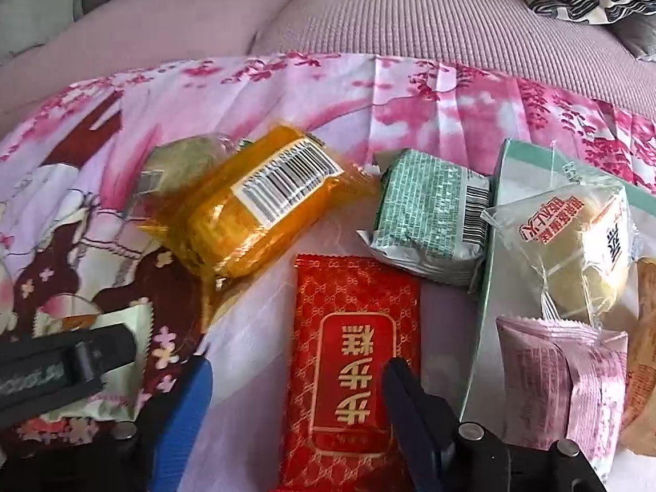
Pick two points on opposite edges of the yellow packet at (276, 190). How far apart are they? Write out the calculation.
Physical size: about 8.8 cm
Edge pixels: (184, 264), (328, 149)
Apparent size = sqrt((328 - 184)^2 + (264 - 149)^2) = 184 px
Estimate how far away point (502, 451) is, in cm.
6.3
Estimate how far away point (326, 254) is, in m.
0.175
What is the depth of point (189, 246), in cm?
15.4
